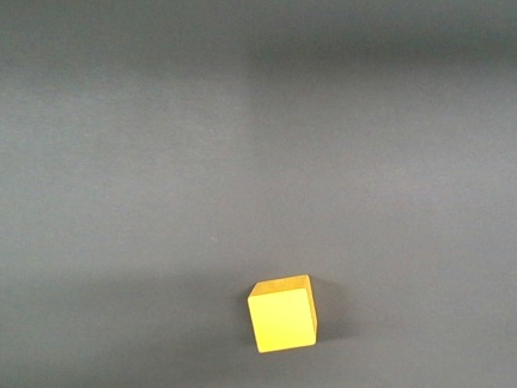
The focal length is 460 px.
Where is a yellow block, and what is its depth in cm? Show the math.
Pixel: (281, 304)
Endpoints: (252, 319), (314, 309)
Size in the image = sqrt((314 - 252)**2 + (319 - 309)**2) = 63 px
Actual size ~ 5.3 cm
Depth = focal length * actual size / size in the image = 460 * 5.3 / 63 = 38.7 cm
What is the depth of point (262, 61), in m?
0.400
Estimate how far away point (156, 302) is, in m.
0.439
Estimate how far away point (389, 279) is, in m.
0.431
